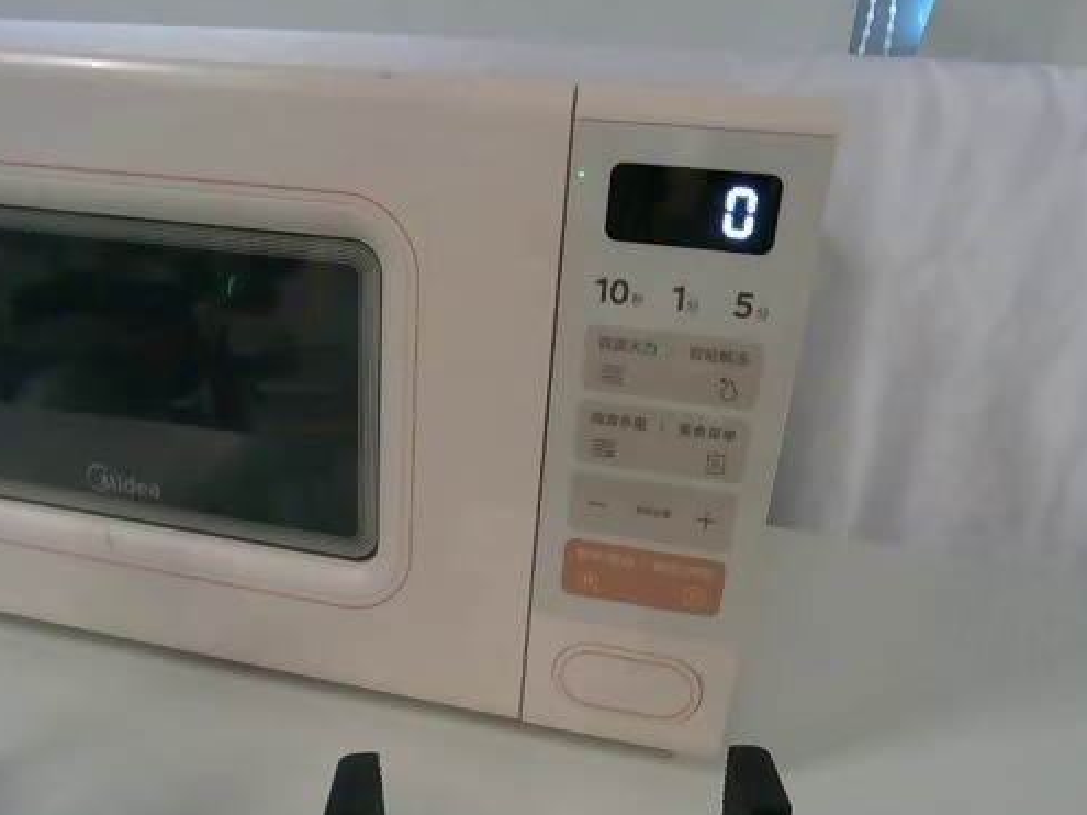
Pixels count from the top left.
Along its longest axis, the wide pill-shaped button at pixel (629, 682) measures 6 cm.
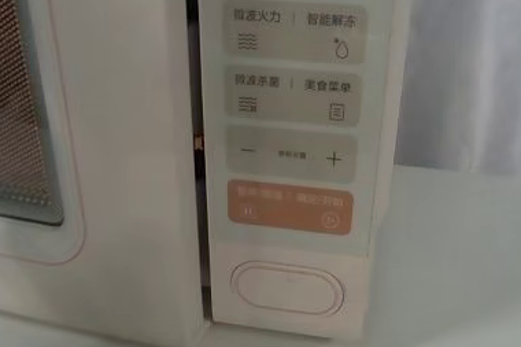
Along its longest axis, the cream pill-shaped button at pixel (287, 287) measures 6 cm.
